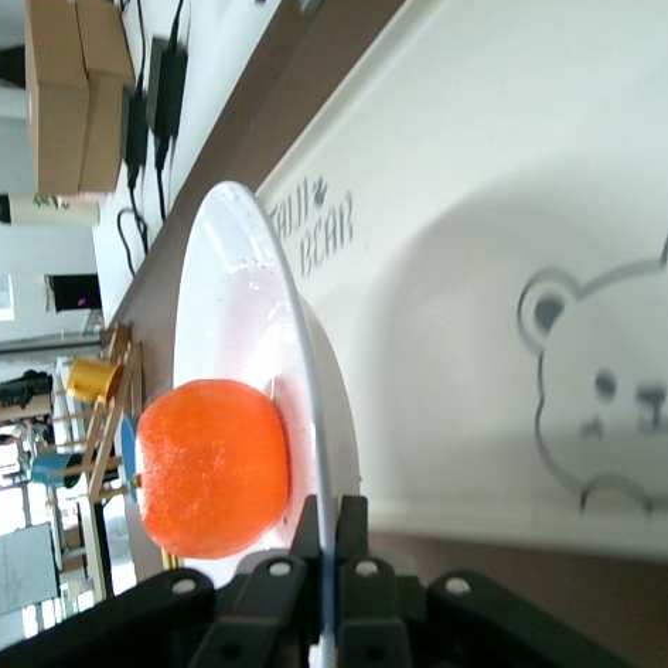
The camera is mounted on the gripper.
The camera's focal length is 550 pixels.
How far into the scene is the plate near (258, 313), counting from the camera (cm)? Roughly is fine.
I'd say 23 cm.
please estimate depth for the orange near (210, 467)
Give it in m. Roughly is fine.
Roughly 0.20 m from the viewpoint.
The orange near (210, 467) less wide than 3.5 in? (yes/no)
Yes.
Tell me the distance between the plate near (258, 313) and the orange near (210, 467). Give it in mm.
About 64 mm apart.
